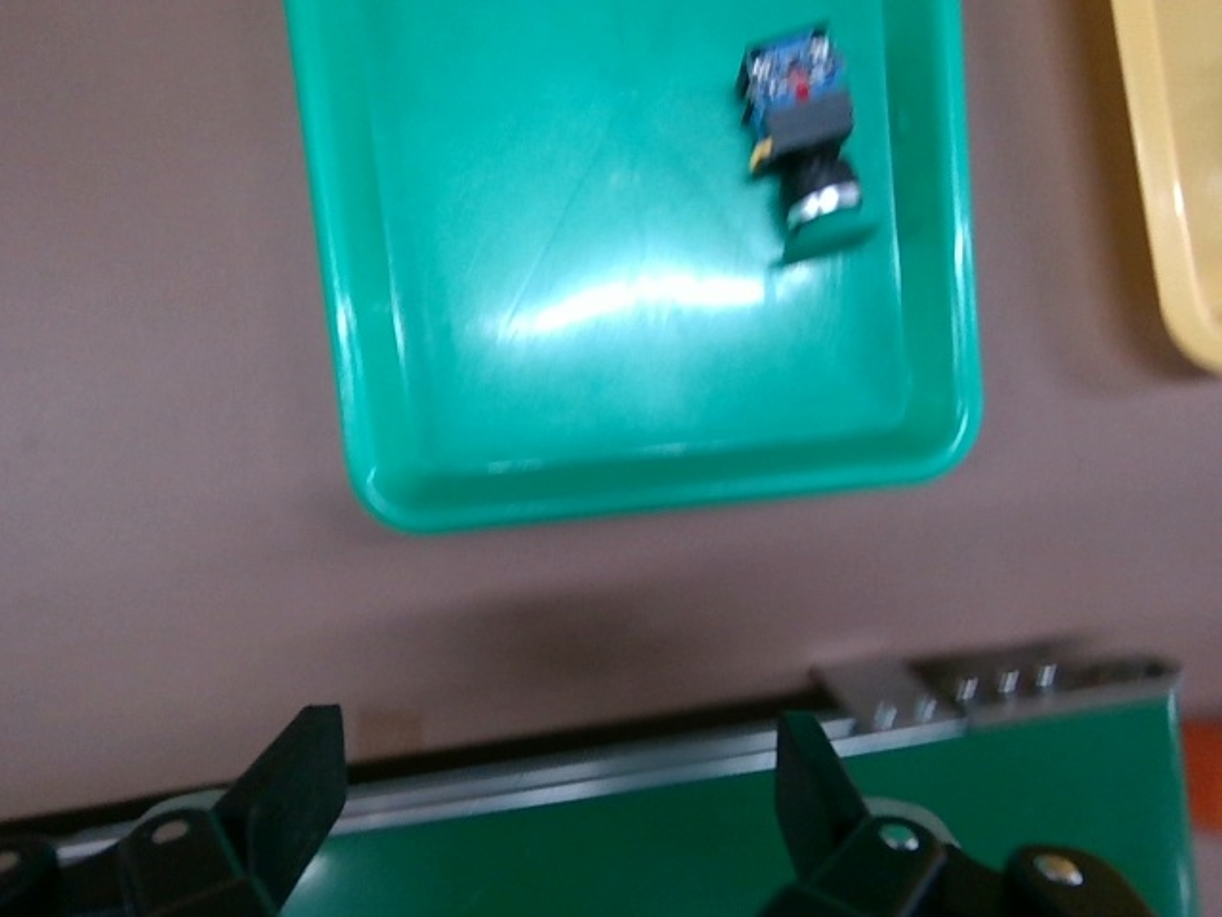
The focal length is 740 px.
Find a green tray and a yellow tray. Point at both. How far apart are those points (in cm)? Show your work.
Green tray: at (652, 486), depth ≈ 29.7 cm
Yellow tray: at (1175, 191), depth ≈ 27.8 cm
Gap across the image ≈ 22.8 cm
Depth gap = 29.7 - 27.8 = 1.9 cm
Straight-line distance = sqrt(gap across the image^2 + depth gap^2) = sqrt(22.8^2 + 1.9^2) = 22.9 cm
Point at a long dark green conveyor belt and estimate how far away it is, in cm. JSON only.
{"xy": [667, 841], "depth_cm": 25.9}
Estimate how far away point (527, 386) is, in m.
0.311
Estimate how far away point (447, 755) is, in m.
0.328
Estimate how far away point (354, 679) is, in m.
0.325
